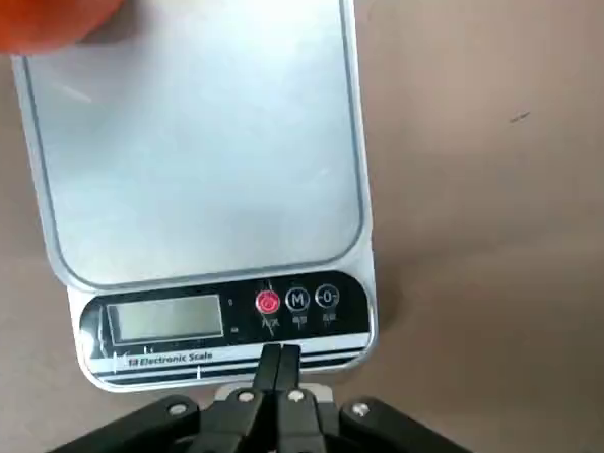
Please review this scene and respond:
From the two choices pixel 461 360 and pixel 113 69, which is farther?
pixel 461 360

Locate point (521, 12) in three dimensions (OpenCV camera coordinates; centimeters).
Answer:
(11.5, -11.2, 20.8)

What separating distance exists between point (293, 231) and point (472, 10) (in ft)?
0.49

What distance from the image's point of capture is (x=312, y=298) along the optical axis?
0.633ft

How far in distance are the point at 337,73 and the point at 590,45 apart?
0.15 metres

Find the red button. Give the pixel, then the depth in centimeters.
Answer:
(266, 301), 19.2 centimeters

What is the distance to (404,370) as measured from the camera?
0.22 m

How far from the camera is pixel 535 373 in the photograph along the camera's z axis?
22.0cm

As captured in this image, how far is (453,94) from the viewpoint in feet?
0.69

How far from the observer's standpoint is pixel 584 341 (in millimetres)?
220

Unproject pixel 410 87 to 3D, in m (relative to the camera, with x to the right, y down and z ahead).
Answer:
(0.057, -0.073, 0.208)

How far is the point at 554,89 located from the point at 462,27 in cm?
6.0

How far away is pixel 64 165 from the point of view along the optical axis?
17.0 cm

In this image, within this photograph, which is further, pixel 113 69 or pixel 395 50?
pixel 395 50

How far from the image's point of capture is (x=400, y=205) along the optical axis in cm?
21.2

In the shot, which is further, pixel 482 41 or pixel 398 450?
pixel 482 41

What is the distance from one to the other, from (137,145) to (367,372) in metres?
0.16

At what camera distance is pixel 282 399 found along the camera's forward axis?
10.8 cm
